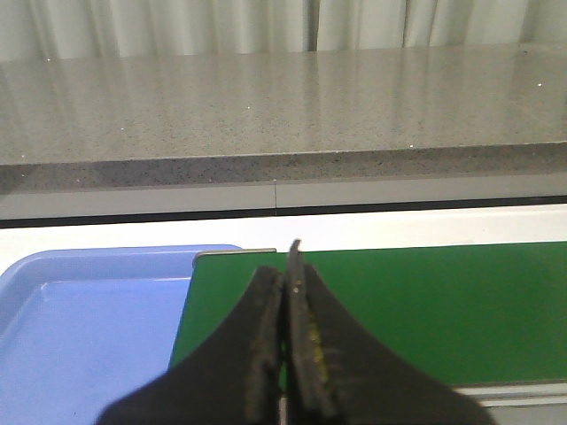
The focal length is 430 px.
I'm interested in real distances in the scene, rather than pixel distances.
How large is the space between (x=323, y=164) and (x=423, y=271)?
21.6 cm

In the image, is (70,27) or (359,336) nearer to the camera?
(359,336)

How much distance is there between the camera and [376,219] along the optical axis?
1.901 feet

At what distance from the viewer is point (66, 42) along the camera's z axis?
1061mm

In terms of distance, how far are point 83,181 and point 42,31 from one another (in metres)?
0.682

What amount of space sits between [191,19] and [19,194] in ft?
2.070

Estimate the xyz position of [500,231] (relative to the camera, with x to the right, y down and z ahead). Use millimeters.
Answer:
(270, 48, 546)

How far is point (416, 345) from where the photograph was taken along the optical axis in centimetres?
31.6

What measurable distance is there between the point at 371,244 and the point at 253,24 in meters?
0.719

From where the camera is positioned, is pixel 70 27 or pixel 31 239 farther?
pixel 70 27

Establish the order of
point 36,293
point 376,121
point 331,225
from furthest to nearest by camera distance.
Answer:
1. point 376,121
2. point 331,225
3. point 36,293

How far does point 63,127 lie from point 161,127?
151 millimetres

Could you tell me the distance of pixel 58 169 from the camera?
559 mm

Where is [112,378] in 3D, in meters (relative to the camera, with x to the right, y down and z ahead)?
(-0.149, 0.161, 0.380)

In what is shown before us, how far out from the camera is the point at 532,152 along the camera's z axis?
0.551 m

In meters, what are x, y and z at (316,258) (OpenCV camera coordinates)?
(0.031, 0.062, 0.411)

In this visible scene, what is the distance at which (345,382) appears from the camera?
0.215 feet

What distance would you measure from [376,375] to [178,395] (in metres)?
0.030

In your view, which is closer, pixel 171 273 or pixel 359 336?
pixel 359 336

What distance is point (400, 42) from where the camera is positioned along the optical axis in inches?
42.35

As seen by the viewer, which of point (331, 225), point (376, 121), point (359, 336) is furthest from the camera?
point (376, 121)

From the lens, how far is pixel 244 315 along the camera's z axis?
8.8 cm

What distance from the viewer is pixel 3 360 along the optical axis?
400mm
